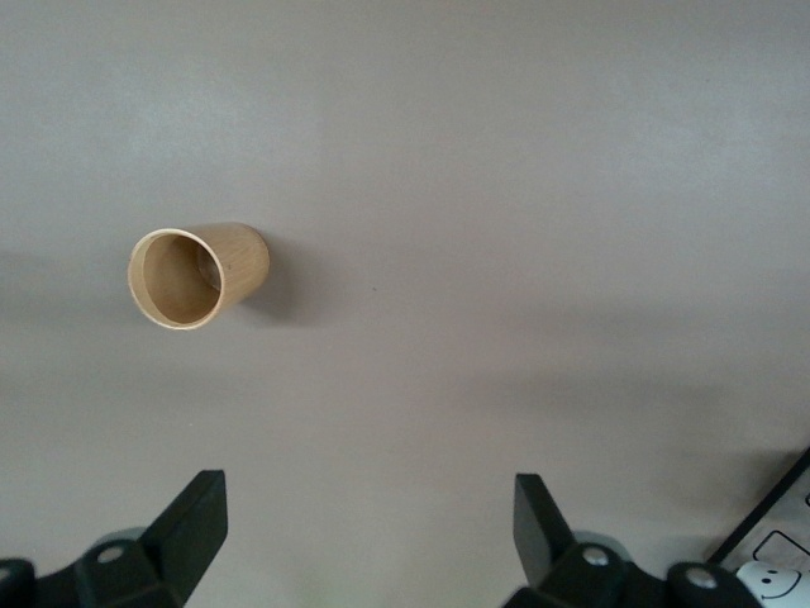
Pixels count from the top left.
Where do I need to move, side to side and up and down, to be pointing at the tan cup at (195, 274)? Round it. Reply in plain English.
20 cm to the left and 5 cm up to line up with the tan cup at (195, 274).
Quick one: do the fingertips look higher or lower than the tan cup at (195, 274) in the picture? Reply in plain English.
In the picture, the fingertips appear lower than the tan cup at (195, 274).
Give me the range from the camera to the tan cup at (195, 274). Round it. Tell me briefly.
About 49 cm from the camera.
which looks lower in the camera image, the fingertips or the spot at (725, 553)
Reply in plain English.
The spot at (725, 553) is lower in the camera image.
